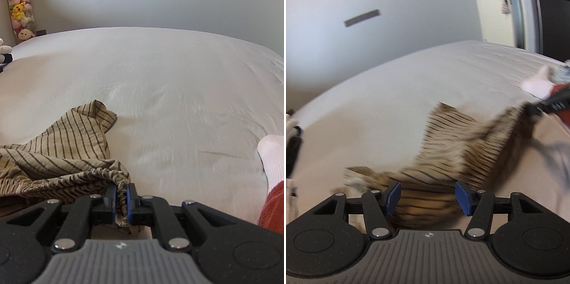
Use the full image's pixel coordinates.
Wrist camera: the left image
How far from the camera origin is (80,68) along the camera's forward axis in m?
0.540

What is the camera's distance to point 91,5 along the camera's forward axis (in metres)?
1.583

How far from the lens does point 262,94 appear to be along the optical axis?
465mm

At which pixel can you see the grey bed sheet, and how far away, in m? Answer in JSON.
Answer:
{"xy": [178, 83], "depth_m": 0.467}

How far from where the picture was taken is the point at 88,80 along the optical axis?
0.477m

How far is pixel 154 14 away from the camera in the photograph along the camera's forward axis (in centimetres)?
160.0

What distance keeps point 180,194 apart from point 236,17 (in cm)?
201.5

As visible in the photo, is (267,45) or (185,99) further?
(267,45)

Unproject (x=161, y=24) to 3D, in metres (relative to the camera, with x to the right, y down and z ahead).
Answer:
(0.217, -1.162, 1.662)

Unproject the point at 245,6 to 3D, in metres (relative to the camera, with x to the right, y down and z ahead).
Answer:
(1.085, -1.332, 1.368)

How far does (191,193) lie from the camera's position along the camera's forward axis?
0.245 m

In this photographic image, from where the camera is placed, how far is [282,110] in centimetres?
41.2

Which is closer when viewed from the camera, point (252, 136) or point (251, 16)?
point (252, 136)

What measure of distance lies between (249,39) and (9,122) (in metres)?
2.152

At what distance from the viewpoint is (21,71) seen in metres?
0.564

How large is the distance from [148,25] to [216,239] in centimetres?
202.7

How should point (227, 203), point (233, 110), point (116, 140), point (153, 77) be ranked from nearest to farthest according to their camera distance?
point (227, 203), point (116, 140), point (233, 110), point (153, 77)

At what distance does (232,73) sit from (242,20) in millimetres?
1548
